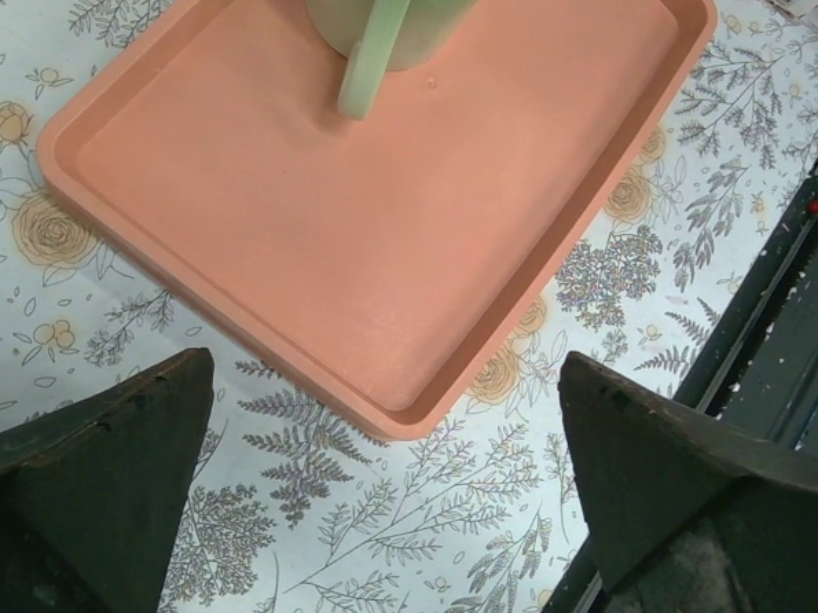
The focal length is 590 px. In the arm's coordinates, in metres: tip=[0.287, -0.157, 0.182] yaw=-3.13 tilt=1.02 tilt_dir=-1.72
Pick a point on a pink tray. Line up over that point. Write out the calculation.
Pink tray: at (259, 215)
Where the gripper would land: (310, 364)
Offset right in the picture ≈ -0.025 m
Offset up in the picture ≈ 0.075 m
Picture right, in the arm's axes = (cos(yaw), sin(yaw)) = (cos(-3.13), sin(-3.13)) = (-1.000, -0.012)
Picture up, in the arm's axes = (-sin(yaw), cos(yaw)) = (0.012, -1.000)
Move = offset right · picture right + offset up · picture up = -0.025 · (-1.000, -0.012) + 0.075 · (0.012, -1.000) = (0.026, -0.075) m
Goal = tip + move = (0.287, -0.157) + (0.026, -0.075) = (0.313, -0.232) m
Length of the move = √(0.026² + (-0.075)²) = 0.079 m
Already lined up (within 0.02 m)? 0.079 ≥ 0.02, so no
